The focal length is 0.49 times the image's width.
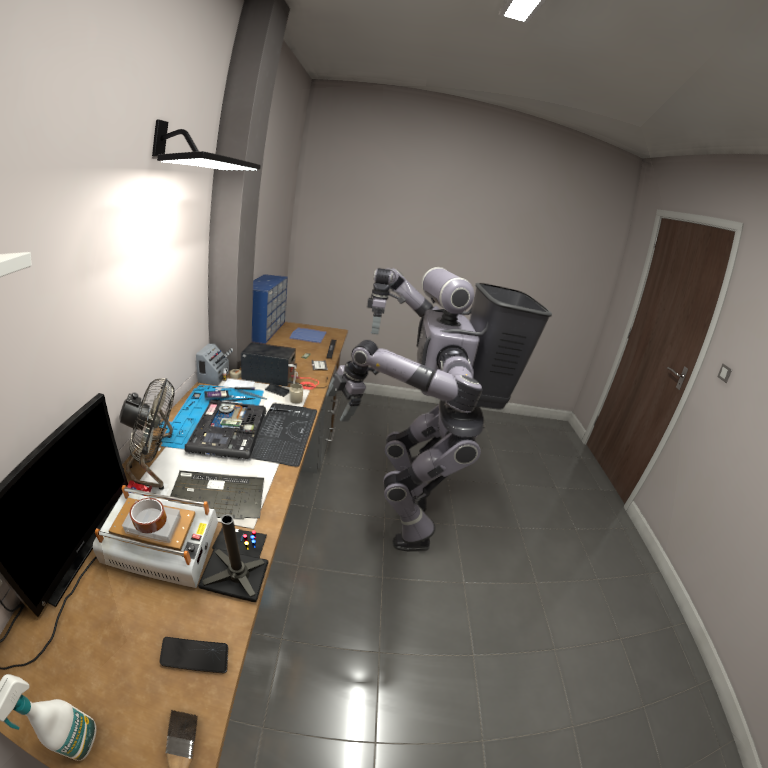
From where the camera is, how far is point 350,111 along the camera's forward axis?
2.254 meters

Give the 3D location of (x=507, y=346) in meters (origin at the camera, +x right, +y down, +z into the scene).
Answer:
(0.451, -0.137, 1.336)

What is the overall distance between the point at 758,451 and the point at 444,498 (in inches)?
72.16

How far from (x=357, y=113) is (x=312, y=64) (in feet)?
1.727

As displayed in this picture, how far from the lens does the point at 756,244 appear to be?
1.244 meters

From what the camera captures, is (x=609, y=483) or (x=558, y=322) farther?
(x=558, y=322)

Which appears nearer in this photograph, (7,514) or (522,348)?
(7,514)

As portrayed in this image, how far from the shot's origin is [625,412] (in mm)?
2476

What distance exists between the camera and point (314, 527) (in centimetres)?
186.5

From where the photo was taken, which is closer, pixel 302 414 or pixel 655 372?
pixel 302 414

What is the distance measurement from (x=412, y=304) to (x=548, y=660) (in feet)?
5.753

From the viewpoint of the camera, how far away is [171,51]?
71.0cm

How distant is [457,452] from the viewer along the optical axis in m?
1.510

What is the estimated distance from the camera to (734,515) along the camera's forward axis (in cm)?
128.2

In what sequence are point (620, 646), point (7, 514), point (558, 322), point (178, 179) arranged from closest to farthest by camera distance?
point (7, 514) < point (178, 179) < point (620, 646) < point (558, 322)

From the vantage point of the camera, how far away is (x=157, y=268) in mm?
1069

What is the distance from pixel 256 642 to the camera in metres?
1.229

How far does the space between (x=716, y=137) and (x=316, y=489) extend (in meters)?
3.163

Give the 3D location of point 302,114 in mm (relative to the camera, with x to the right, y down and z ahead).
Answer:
(-579, -1913, 2186)

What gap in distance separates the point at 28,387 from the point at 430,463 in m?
1.412

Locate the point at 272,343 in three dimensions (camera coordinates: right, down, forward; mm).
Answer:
(-615, -223, 2028)

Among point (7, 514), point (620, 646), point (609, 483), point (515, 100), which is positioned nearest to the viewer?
point (7, 514)

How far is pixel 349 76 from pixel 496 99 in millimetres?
1041
